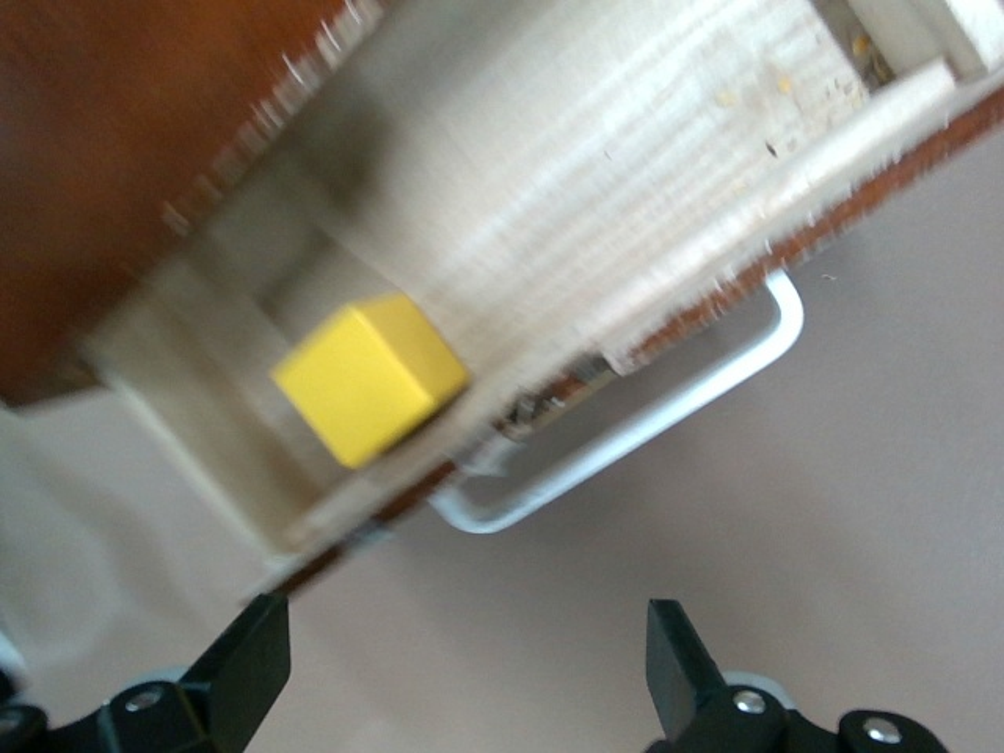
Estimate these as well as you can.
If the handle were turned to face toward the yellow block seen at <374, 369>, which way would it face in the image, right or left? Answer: left
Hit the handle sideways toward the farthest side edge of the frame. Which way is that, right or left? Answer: left
